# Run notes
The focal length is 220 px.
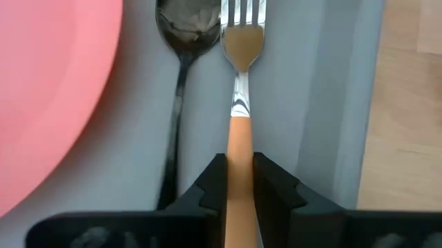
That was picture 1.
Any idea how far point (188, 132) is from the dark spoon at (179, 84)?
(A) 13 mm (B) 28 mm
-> (B)
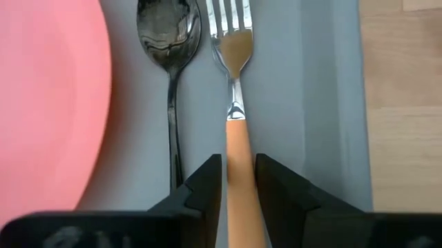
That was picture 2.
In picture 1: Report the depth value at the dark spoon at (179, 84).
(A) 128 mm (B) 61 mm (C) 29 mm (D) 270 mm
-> (A)
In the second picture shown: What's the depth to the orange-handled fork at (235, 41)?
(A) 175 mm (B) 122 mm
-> (B)
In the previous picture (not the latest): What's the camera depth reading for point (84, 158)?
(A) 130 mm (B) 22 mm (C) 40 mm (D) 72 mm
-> (A)
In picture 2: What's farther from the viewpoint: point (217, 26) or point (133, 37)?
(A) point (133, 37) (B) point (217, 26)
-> (A)
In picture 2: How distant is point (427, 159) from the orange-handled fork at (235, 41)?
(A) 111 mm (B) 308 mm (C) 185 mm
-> (A)
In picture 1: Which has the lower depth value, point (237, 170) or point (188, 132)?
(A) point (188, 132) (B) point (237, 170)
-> (B)
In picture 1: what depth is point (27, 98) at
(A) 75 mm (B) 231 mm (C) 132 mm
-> (C)
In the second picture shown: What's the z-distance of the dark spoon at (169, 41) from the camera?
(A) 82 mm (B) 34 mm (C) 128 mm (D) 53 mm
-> (C)
